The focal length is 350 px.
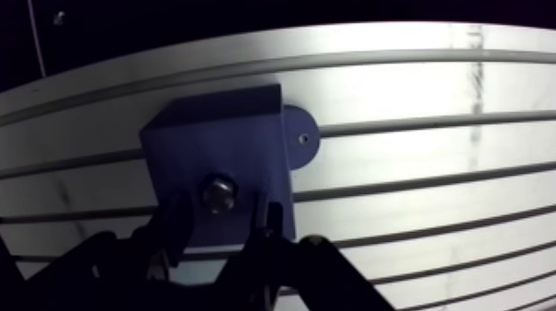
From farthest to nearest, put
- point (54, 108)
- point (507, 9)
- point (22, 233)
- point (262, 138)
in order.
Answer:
point (22, 233) → point (54, 108) → point (507, 9) → point (262, 138)

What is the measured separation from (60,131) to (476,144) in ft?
1.089

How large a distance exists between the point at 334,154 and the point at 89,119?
0.187 metres

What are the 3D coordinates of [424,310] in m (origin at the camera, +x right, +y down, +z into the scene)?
(0.153, 0.162, 0.321)

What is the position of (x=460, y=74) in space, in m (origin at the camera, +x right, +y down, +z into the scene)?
(0.131, -0.059, 0.225)

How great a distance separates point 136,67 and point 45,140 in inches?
4.25

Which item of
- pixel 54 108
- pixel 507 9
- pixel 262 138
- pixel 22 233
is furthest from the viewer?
pixel 22 233

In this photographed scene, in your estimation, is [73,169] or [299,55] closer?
[299,55]

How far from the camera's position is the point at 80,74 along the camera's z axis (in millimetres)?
227

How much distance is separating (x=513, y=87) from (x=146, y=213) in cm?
31.4

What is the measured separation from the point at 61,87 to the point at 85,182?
3.20 inches

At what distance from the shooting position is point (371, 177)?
0.258 metres

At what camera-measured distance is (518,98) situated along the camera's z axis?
23.0cm

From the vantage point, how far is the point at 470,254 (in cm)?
29.1

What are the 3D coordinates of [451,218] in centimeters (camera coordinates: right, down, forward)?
(15.0, 5.3, 27.4)

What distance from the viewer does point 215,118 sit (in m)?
0.173

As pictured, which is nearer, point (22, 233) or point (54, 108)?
point (54, 108)

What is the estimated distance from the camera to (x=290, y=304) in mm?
312

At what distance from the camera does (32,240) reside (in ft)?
0.949

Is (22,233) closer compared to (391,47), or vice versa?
(391,47)

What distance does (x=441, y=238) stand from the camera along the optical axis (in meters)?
0.283

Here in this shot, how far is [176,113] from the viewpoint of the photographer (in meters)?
0.194

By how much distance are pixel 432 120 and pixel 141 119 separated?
21.4 centimetres
